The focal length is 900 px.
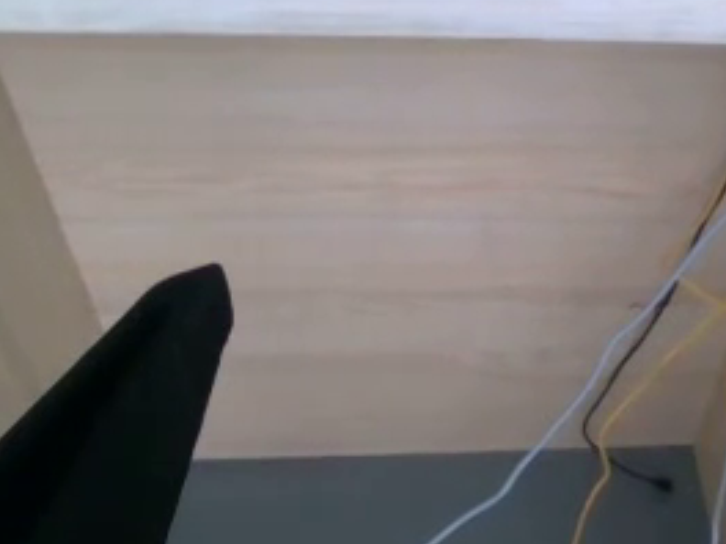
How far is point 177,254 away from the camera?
3.344 ft

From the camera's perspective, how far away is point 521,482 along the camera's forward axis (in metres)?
1.200

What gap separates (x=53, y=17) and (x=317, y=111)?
649 mm

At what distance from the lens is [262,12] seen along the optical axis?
9.16 inches

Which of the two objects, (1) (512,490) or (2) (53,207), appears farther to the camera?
(1) (512,490)

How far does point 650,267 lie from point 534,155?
0.677 feet

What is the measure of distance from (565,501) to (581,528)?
4.4 centimetres

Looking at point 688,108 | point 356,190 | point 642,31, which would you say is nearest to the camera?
point 642,31

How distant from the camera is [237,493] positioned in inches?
48.67

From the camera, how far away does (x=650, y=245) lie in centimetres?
96.7

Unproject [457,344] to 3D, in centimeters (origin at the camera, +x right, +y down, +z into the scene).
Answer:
(11.7, 8.8, 109.7)

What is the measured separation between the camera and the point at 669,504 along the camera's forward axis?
3.802 ft

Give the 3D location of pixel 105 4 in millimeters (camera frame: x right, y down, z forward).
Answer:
(-59, -63, 236)

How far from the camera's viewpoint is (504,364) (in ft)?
3.654

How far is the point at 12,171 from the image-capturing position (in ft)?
2.922

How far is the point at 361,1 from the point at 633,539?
3.444 feet

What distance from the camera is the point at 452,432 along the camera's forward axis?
1.215 meters

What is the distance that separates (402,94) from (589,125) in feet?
0.586

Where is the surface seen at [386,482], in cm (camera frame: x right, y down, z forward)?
(3.5, 28.0, 122.2)

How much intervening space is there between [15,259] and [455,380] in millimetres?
512

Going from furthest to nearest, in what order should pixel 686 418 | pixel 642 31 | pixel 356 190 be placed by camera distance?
pixel 686 418
pixel 356 190
pixel 642 31

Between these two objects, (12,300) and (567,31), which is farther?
(12,300)

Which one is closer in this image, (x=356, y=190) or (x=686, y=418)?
(x=356, y=190)
